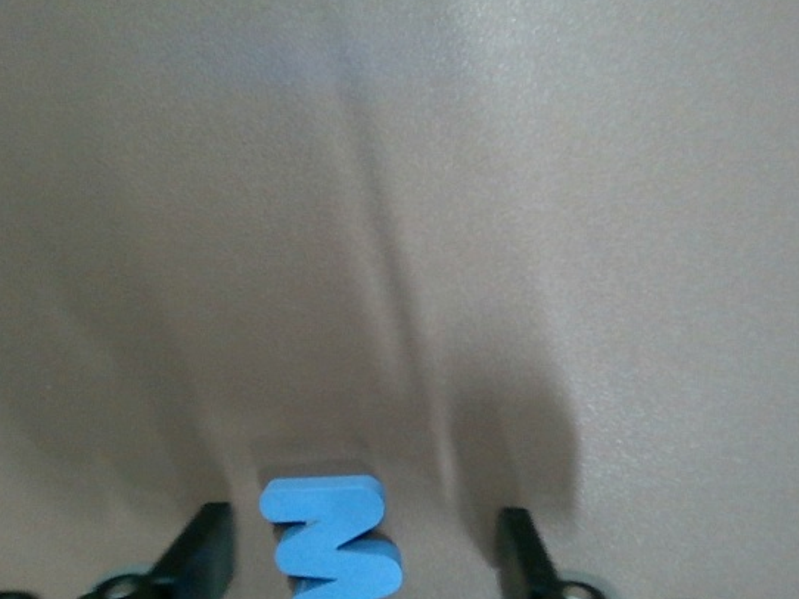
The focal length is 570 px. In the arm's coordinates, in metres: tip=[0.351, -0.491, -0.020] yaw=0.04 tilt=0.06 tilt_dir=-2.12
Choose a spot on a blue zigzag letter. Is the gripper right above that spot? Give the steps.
Blue zigzag letter: pixel (332, 548)
Where the gripper would land: (366, 545)
Offset right in the picture ≈ -0.007 m
Offset up in the picture ≈ 0.010 m
Picture right, in the arm's axes = (cos(yaw), sin(yaw)) = (cos(0.04), sin(0.04)) = (0.999, 0.040)
Picture up, in the arm's axes = (-sin(yaw), cos(yaw)) = (-0.040, 0.999)
Move = offset right × picture right + offset up × picture up = -0.007 × (0.999, 0.040) + 0.010 × (-0.040, 0.999) = (-0.007, 0.010) m
New position = tip + move = (0.351, -0.491) + (-0.007, 0.010) = (0.344, -0.481) m
Distance to move = √((-0.007)² + 0.010²) = 0.012 m
Lined up (within 0.02 m)? 0.012 < 0.02, so yes
